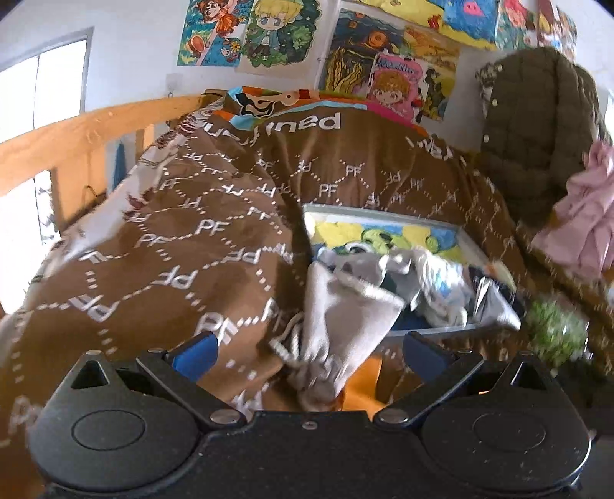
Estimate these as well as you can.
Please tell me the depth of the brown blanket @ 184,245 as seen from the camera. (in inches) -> 10.5
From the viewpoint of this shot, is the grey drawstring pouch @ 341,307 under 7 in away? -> No.
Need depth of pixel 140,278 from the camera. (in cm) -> 20.9
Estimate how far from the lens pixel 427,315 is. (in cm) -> 34.8
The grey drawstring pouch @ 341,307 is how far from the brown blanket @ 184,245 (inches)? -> 6.6
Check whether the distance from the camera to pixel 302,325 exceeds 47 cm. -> No.
